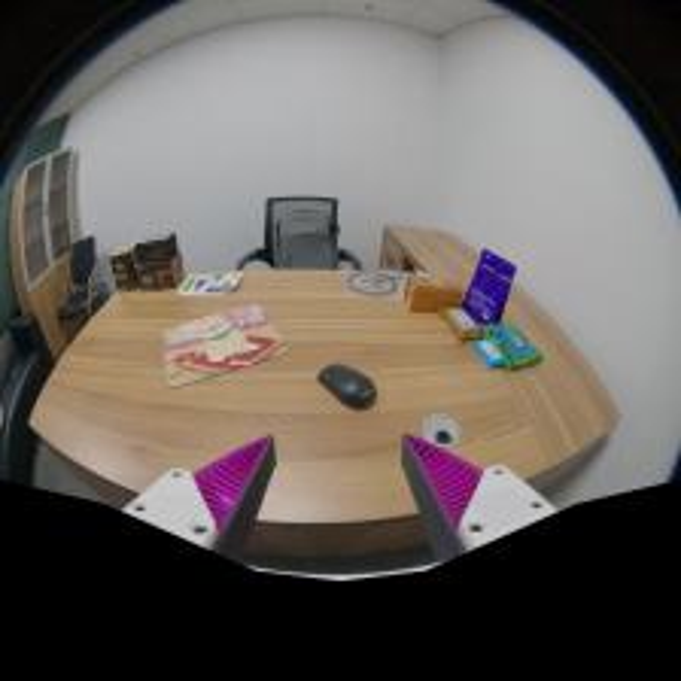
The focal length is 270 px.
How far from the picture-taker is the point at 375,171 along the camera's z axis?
5.250ft

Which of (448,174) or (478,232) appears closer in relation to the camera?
(478,232)

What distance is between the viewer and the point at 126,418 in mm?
343

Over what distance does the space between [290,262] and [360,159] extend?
38.15 inches

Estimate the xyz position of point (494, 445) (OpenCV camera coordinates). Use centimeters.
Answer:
(26.1, 18.1, 37.2)

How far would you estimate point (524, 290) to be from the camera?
3.105 feet

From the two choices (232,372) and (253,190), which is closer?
(232,372)

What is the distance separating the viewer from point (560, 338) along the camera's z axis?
25.99 inches

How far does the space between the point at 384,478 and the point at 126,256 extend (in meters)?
0.940

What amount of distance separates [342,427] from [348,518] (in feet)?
0.485

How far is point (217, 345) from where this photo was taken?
1.718 ft

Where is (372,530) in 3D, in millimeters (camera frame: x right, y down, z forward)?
(49, 299, 334)

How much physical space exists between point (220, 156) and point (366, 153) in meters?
1.037

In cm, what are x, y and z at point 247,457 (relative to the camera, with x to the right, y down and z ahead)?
(-5.0, 6.3, 12.6)

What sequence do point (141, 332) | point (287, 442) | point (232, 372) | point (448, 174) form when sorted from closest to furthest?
point (287, 442), point (232, 372), point (141, 332), point (448, 174)

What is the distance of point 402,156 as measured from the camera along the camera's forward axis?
5.015 ft

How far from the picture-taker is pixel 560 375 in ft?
1.707

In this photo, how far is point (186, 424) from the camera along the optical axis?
36.6 centimetres

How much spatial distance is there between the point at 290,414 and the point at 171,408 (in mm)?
214

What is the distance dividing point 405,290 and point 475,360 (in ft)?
0.894

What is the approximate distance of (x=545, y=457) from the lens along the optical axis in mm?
338

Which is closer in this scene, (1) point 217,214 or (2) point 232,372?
(2) point 232,372

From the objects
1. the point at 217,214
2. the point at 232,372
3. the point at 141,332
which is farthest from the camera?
the point at 217,214
